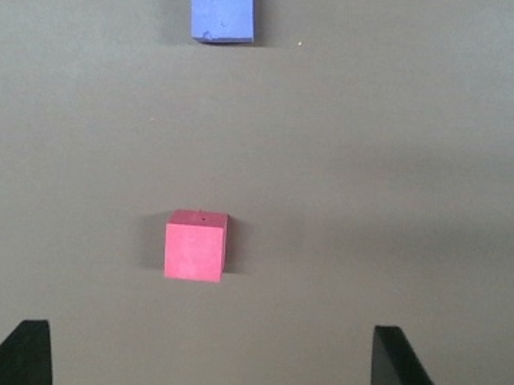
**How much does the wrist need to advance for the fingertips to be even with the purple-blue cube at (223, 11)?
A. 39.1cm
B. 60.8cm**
A

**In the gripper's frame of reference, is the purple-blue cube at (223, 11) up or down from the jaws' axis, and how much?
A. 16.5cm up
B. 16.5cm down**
A

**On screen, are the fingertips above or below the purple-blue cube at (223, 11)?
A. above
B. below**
B

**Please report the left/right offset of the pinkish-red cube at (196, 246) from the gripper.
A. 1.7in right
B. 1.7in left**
B

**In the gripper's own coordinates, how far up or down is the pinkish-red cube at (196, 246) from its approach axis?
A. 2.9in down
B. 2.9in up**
A

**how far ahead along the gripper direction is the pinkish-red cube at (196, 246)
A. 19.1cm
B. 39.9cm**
B

